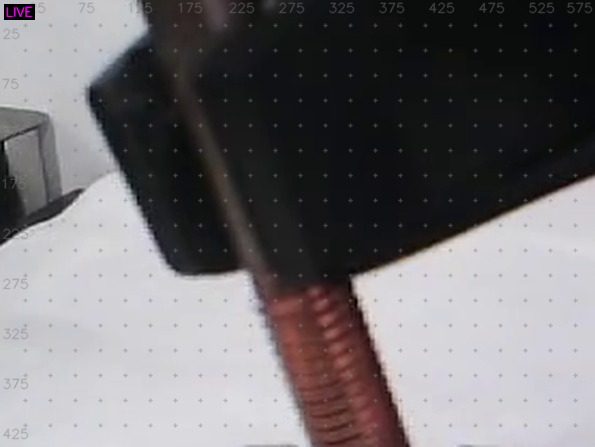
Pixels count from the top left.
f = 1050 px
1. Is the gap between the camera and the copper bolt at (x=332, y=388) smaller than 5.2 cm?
nope
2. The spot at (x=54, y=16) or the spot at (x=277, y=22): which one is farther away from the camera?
Farther: the spot at (x=54, y=16)
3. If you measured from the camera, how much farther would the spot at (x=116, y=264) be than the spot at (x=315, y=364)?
by 65.4 cm
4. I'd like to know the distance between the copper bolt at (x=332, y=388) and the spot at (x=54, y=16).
It's about 80.3 cm.
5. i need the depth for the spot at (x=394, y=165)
Around 9.6 cm.
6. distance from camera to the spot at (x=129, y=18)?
I'd say 82.9 cm.
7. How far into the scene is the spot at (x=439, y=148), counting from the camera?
That's 9.7 cm.
